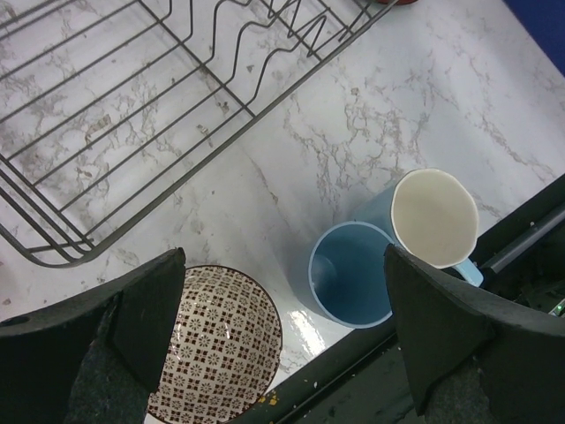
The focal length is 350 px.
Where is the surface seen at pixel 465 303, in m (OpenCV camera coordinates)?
(0.045, 0.023, 0.086)

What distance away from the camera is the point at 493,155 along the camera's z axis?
0.45 metres

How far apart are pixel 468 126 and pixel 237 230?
334 mm

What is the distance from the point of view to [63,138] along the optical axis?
1.042ft

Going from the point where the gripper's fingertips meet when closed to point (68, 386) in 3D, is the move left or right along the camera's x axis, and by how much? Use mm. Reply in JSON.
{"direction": "left", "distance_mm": 44}

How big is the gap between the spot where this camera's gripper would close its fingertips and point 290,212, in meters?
0.21

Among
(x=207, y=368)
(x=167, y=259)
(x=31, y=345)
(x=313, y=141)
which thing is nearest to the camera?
(x=31, y=345)

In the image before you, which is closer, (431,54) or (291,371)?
(291,371)

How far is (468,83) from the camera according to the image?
1.539ft

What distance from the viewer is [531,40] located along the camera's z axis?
52.3cm

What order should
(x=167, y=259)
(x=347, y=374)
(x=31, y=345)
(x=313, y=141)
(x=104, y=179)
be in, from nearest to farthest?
(x=31, y=345) → (x=167, y=259) → (x=104, y=179) → (x=347, y=374) → (x=313, y=141)

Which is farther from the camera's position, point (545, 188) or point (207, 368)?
point (545, 188)

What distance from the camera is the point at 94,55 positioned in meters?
0.34

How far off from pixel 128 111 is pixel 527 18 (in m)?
0.58

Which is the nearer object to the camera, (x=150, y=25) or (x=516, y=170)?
(x=150, y=25)

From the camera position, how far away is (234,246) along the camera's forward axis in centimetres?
33.8

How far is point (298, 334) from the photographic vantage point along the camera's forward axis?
1.103ft

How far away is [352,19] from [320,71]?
97 millimetres

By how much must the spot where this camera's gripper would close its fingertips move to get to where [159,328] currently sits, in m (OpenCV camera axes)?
(-0.043, 0.021, -0.030)

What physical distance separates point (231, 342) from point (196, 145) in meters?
0.19

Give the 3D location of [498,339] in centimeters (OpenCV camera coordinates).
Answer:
(4.2, 2.5, 6.9)

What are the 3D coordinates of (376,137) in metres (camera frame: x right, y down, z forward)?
(0.106, -0.090, 0.410)

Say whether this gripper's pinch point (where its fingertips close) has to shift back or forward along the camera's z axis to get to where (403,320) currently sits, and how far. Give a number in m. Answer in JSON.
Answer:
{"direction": "back", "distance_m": 0.024}

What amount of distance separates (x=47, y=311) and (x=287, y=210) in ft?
0.93

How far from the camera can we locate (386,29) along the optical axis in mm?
451

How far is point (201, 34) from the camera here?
37.8 centimetres

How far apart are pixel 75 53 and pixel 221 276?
0.875 feet
